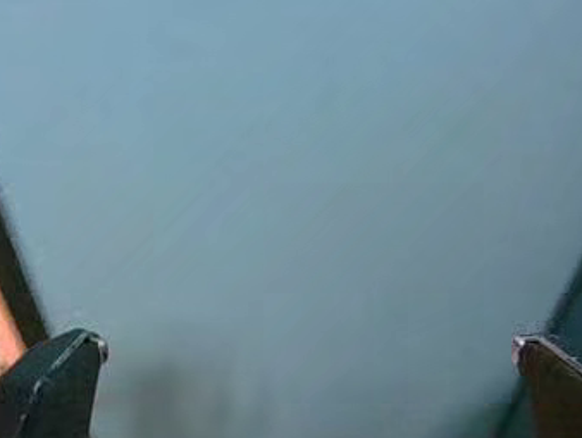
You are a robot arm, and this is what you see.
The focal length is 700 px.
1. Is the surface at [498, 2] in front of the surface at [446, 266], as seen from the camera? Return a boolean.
true
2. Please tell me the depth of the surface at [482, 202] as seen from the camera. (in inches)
20.9
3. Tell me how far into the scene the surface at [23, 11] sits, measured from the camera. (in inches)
14.1
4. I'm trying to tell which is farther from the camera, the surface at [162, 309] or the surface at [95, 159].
surface at [162, 309]
